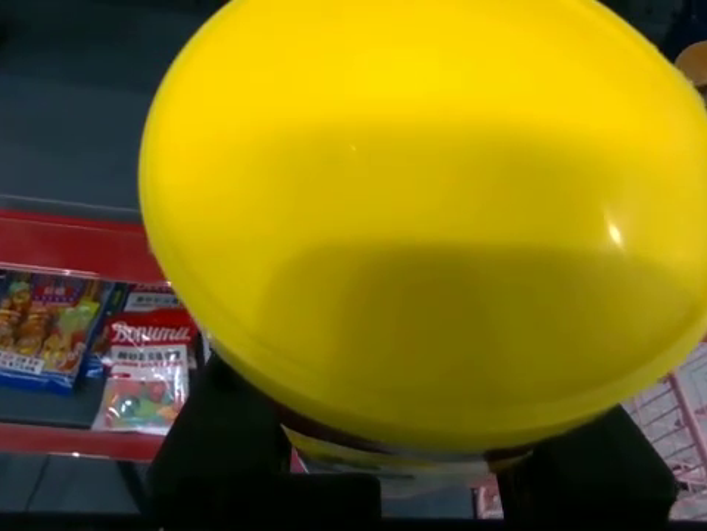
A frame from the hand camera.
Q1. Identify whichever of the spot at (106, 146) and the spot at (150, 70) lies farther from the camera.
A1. the spot at (150, 70)

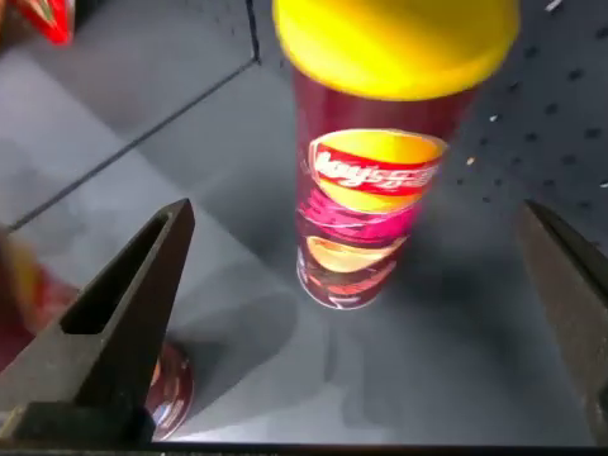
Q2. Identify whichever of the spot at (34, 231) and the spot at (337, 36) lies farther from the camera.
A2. the spot at (34, 231)

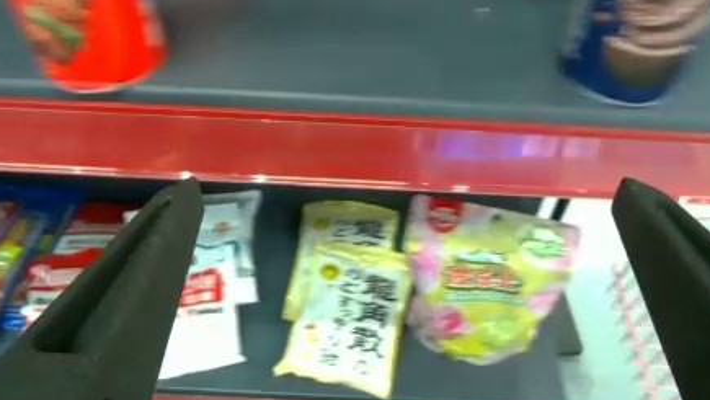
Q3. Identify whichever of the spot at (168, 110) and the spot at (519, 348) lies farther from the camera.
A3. the spot at (519, 348)

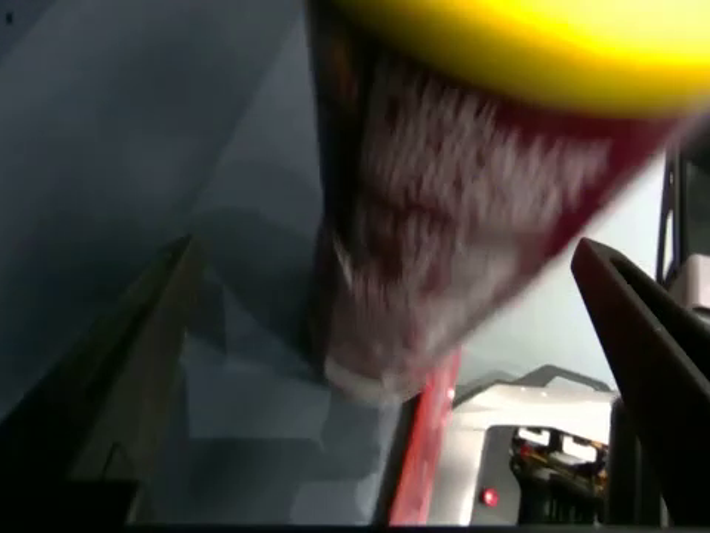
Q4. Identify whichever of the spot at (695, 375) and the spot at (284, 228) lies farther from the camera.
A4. the spot at (284, 228)

